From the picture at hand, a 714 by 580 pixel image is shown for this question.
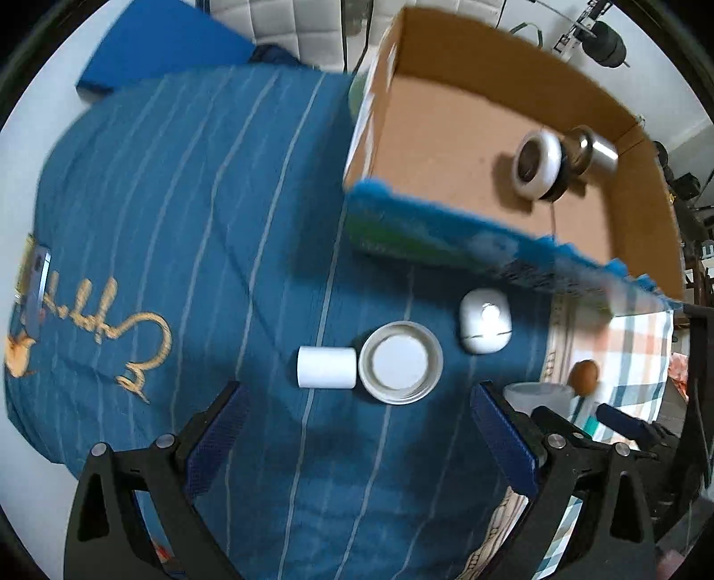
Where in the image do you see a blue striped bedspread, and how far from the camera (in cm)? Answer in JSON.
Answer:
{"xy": [179, 179], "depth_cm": 23.3}

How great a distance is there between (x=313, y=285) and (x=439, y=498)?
0.788ft

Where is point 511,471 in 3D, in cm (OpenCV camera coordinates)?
(4.9, 5.4, 6.6)

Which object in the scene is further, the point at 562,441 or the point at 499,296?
the point at 499,296

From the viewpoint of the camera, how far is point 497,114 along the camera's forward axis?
0.809ft

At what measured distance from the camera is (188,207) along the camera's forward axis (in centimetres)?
23.2

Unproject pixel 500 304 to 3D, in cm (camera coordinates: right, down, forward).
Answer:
(12.4, 0.0, 21.8)

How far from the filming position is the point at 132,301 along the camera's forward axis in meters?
0.223

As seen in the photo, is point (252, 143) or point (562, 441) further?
point (252, 143)

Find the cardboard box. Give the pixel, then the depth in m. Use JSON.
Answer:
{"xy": [446, 121], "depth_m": 0.243}

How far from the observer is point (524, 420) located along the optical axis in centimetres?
7.3

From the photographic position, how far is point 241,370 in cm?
22.1

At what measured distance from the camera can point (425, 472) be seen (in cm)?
21.6

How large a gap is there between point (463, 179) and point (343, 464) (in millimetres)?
293

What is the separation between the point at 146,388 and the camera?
0.710 ft

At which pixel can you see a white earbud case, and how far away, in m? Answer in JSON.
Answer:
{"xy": [485, 320], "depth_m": 0.214}

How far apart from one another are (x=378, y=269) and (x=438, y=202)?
3.37 inches

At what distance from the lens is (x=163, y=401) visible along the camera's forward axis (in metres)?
0.216

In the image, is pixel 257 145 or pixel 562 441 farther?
pixel 257 145

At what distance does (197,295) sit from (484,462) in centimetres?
32.3

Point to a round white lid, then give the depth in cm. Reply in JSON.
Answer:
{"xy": [400, 362], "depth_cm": 20.9}

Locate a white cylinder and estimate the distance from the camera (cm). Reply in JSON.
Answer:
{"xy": [327, 367], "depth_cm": 20.6}
